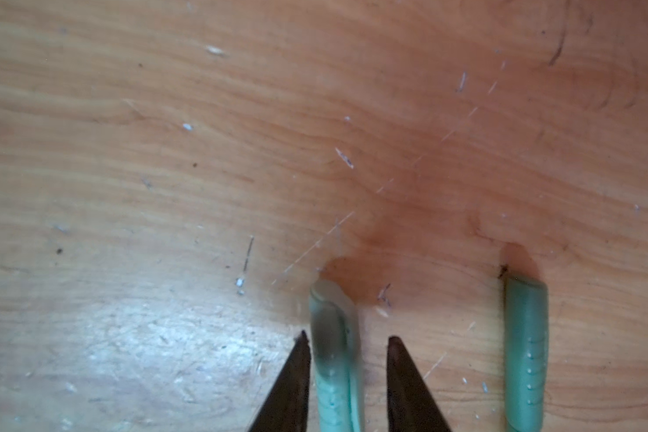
Input: Starting at the dark green pen at (525, 341) in the picture, which horizontal direction leads away from the pale mint pen at (333, 341), left or right?
Output: right
Input: If the dark green pen at (525, 341) were moved farther out on its current side of the gripper, which way would it go in the image, left or right?
Output: right
